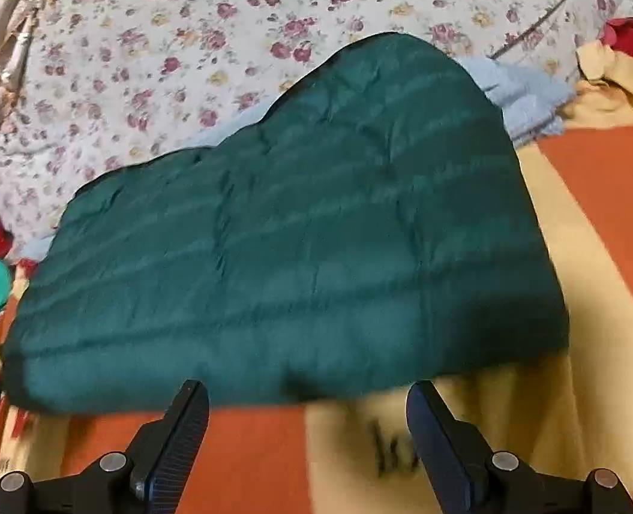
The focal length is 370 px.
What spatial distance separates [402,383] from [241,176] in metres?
0.174

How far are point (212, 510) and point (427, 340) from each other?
162mm

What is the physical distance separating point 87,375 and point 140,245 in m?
0.101

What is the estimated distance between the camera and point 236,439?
0.203 m

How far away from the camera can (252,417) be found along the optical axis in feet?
0.680

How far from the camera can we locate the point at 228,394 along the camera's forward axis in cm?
18.2

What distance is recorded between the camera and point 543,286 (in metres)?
0.135

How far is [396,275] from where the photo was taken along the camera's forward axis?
159mm

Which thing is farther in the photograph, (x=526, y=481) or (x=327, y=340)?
(x=327, y=340)

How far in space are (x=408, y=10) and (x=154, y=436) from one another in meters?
0.448

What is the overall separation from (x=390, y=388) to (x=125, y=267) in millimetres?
191

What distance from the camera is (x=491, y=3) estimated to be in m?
0.313

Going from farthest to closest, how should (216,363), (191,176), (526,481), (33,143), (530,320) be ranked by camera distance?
(33,143), (191,176), (216,363), (530,320), (526,481)

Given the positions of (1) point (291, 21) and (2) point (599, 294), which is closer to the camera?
(2) point (599, 294)

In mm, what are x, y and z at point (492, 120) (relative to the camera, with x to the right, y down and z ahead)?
(102, -81, 188)

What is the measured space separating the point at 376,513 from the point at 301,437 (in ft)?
0.202

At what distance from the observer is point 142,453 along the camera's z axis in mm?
70

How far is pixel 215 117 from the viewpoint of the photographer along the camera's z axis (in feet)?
1.525

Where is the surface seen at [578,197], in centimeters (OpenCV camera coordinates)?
(19.3, -4.8, 22.2)

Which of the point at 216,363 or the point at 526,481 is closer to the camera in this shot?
the point at 526,481

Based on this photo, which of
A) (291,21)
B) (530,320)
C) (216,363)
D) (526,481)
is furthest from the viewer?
(291,21)

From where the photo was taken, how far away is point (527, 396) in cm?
14.8

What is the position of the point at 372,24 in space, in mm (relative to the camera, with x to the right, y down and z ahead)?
(66, -268, 363)
